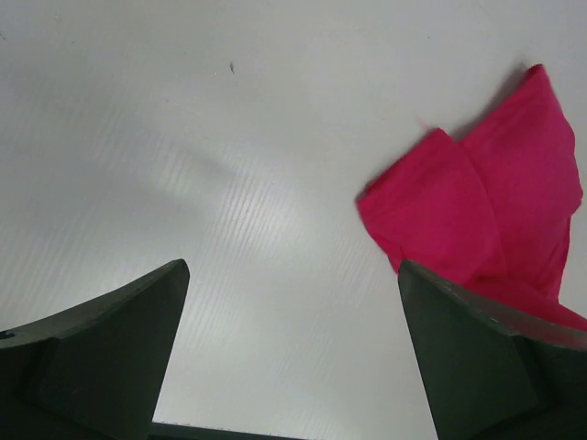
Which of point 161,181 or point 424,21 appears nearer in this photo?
point 161,181

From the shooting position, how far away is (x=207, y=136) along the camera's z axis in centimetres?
25.4

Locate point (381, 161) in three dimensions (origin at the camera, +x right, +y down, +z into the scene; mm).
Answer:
(76, -57, 319)

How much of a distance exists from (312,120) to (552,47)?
0.986 ft

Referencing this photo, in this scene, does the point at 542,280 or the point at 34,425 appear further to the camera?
the point at 542,280

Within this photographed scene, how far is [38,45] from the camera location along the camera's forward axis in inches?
8.09

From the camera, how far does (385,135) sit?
1.037 feet

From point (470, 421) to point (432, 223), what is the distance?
0.289 meters

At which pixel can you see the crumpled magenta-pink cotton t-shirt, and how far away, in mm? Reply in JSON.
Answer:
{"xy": [486, 211], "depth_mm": 382}

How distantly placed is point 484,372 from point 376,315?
27.9 cm

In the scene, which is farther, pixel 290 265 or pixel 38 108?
pixel 290 265

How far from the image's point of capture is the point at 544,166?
401mm

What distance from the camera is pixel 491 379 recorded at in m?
0.079

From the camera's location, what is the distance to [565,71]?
399mm

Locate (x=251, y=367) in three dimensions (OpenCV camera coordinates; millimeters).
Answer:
(-38, 120, 306)

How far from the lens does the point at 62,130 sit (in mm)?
218

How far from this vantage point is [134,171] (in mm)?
239

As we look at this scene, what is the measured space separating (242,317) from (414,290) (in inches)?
7.52
